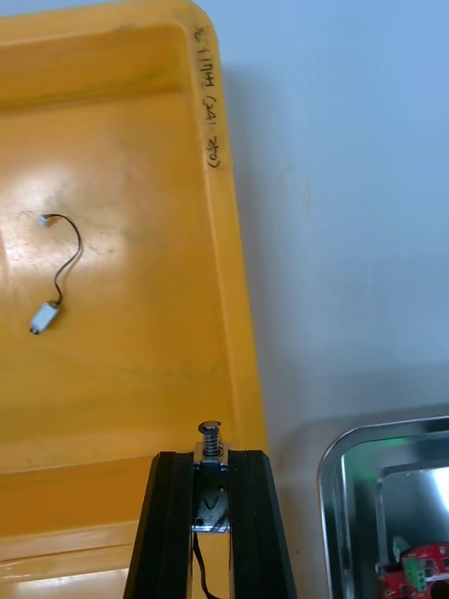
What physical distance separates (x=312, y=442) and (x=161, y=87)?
0.287m

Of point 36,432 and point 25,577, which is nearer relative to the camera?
point 25,577

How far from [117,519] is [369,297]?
0.230 metres

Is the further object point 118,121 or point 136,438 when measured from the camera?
point 136,438

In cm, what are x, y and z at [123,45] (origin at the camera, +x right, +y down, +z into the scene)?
(-5.2, -13.8, 20.5)

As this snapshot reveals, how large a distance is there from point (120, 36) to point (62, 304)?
0.584ft

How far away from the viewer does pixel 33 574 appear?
223mm

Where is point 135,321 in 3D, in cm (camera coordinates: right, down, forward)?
(-6.0, 2.3, 27.5)

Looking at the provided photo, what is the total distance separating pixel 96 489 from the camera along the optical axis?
25.6 cm

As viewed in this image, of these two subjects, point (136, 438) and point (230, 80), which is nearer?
point (230, 80)

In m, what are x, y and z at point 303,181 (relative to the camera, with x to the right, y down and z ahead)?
(0.064, -0.080, 0.269)

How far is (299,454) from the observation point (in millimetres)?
290

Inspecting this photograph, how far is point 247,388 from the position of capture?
0.213m

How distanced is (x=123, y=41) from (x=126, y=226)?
0.374ft

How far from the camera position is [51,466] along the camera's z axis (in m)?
0.286

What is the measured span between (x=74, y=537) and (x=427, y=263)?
30.5cm

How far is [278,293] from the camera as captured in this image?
277 millimetres

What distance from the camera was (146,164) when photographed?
264 millimetres

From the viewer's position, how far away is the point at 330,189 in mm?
270

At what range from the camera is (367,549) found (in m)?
0.297

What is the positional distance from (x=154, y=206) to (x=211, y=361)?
0.403 feet
